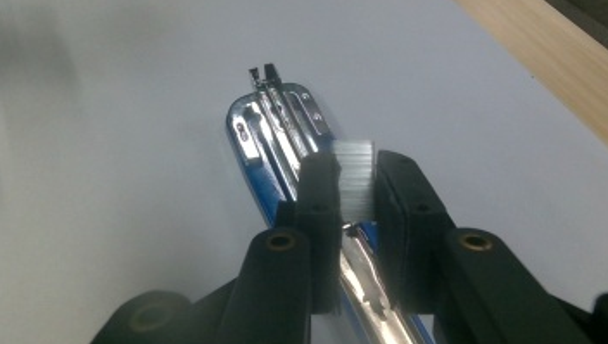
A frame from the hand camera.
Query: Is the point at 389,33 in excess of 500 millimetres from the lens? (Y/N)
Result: N.
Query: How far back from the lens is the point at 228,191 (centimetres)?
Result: 21.8 centimetres.
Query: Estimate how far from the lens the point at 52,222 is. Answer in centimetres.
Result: 21.3 centimetres.
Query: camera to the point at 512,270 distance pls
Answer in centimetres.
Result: 5.9 centimetres.
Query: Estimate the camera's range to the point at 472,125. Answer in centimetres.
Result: 23.5 centimetres.
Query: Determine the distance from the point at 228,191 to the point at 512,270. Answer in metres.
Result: 0.177 metres.
